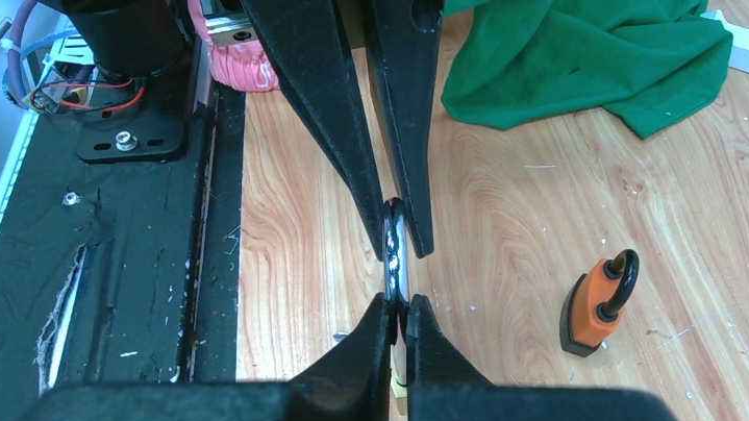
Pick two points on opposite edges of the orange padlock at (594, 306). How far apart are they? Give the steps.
True size ≈ 5.9 cm
Edge pixels: (575, 353), (615, 257)
Apparent size = √((615 - 575)² + (353 - 257)²) = 104 px
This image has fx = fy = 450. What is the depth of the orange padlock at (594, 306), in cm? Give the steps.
Depth = focal length × true size / apparent size = 450 × 5.9 / 104 = 25.5 cm
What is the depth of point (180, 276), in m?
0.273
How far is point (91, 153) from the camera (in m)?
0.306
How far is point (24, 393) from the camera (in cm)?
23.4
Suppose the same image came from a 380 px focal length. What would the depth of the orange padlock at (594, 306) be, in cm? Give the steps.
Depth = focal length × true size / apparent size = 380 × 5.9 / 104 = 21.6 cm
